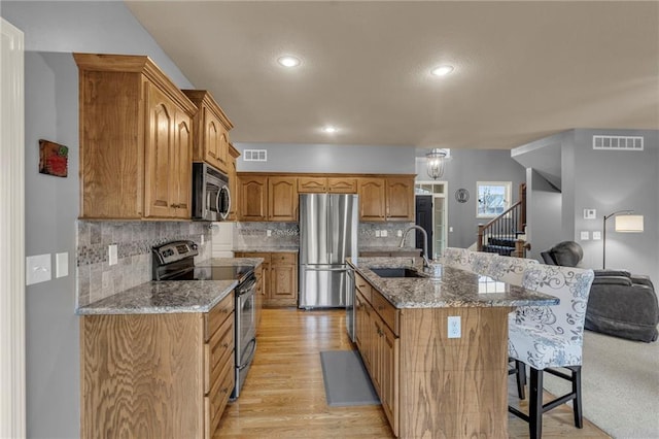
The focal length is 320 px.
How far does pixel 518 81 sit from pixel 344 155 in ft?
9.68

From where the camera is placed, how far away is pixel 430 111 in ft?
12.7

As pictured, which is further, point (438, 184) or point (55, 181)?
point (438, 184)

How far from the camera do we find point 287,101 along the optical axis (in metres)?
3.55

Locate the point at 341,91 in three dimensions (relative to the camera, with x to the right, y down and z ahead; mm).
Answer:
(121, -1309, 3270)

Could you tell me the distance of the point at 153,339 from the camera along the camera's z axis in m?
1.67

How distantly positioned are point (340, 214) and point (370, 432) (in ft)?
10.1

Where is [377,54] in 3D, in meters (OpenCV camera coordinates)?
(0.38, -1.31, 2.53)

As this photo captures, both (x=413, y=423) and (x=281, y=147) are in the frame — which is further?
(x=281, y=147)

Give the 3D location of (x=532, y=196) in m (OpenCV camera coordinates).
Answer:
(4.14, -0.47, 6.52)

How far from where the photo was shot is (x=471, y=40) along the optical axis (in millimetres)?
2324

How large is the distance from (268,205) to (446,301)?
393 cm

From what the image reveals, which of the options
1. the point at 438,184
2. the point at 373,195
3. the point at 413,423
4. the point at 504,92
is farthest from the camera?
the point at 438,184

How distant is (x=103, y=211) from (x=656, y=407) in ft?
12.8

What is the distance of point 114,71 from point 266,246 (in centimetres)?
404

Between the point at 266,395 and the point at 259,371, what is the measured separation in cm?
39

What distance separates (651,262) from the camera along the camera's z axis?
4.81 metres

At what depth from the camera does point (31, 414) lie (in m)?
1.37

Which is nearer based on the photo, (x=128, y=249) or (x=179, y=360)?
(x=179, y=360)

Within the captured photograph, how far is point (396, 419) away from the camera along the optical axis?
5.95ft

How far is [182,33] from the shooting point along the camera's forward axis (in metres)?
2.25

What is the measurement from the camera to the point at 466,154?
9367mm

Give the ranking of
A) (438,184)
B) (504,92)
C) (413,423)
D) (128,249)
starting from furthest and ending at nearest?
(438,184), (504,92), (128,249), (413,423)
